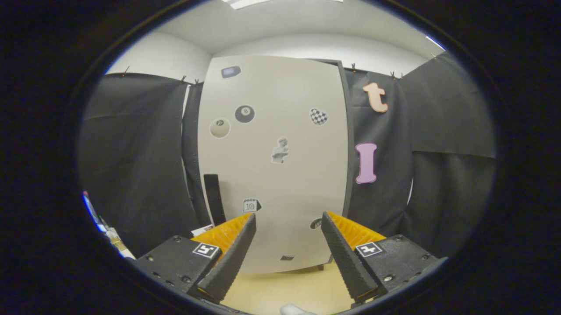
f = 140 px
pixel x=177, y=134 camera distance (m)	0.836
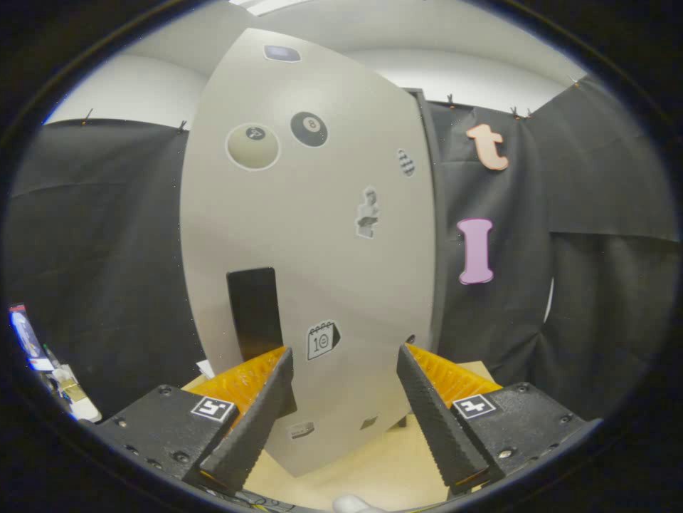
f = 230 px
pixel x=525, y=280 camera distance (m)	0.770
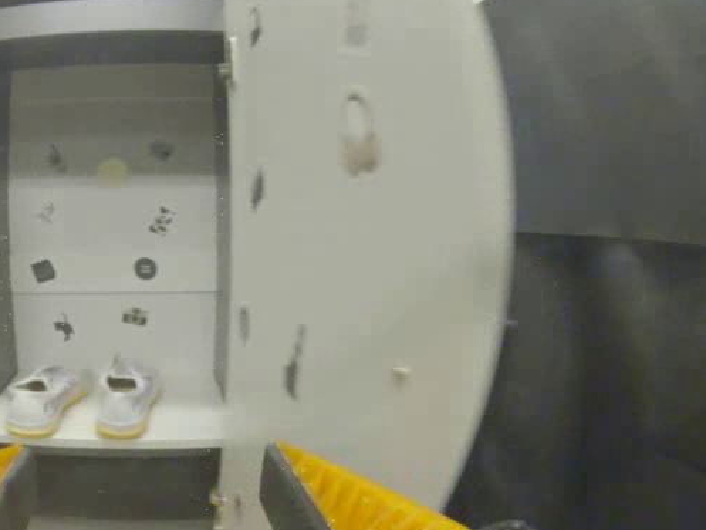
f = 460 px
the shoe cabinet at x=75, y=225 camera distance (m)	0.633
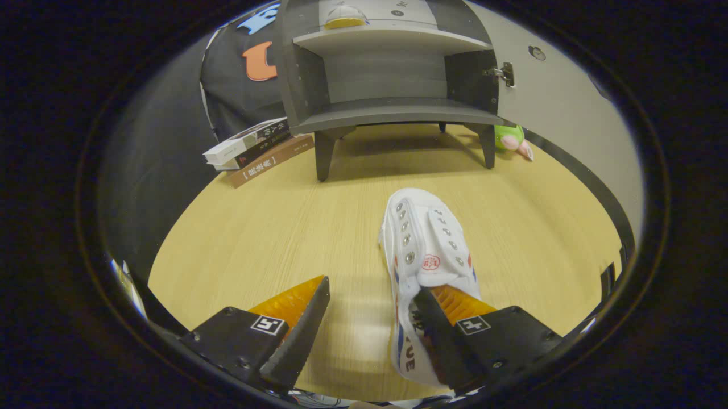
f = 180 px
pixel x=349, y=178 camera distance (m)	0.355
